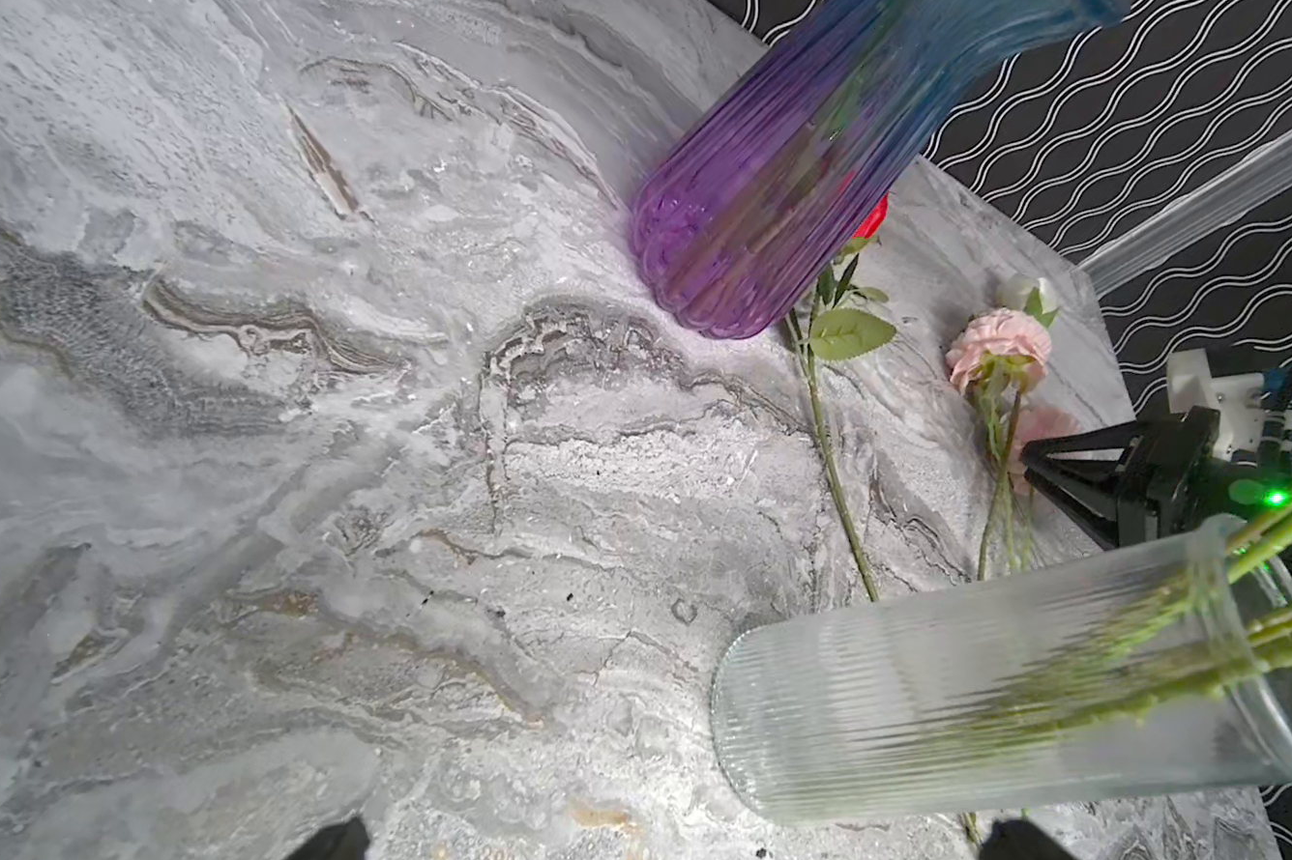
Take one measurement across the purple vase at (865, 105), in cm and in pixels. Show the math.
True span ≈ 7.1 cm
Endpoints: (797, 27), (911, 158)
Span in the image = √((911 - 797)² + (158 - 27)²) = 174 px
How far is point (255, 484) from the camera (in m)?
0.227
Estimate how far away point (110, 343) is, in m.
0.216
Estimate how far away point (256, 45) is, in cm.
28.0
